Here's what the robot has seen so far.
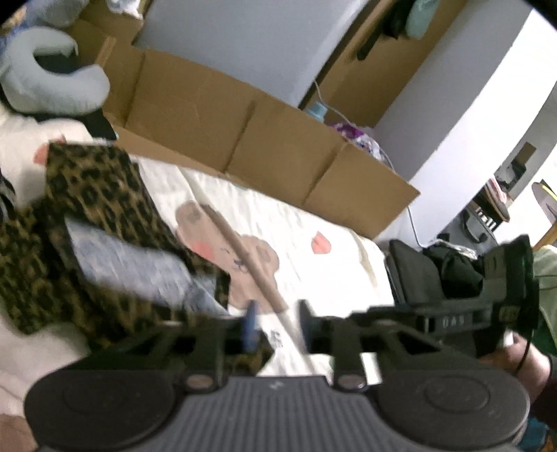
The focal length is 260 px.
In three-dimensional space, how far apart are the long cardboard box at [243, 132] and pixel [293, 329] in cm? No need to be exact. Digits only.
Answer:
42
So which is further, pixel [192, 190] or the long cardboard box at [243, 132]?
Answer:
long cardboard box at [243, 132]
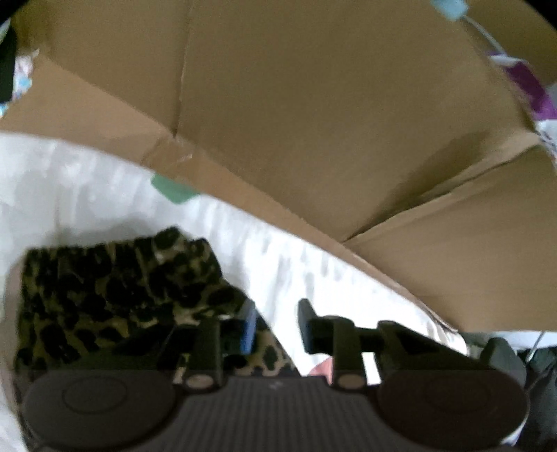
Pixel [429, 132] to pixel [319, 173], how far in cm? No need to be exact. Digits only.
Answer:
11
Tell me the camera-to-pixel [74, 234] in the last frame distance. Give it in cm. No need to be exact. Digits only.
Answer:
17
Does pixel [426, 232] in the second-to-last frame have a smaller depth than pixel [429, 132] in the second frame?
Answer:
No
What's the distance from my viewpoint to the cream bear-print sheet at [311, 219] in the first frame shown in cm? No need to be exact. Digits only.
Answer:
60
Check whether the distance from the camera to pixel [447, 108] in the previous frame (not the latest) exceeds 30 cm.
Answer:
Yes
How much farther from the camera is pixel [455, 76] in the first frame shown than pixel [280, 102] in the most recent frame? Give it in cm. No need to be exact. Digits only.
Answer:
28
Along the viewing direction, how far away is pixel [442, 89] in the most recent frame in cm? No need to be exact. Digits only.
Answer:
12
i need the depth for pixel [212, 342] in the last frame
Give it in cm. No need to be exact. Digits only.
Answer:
8
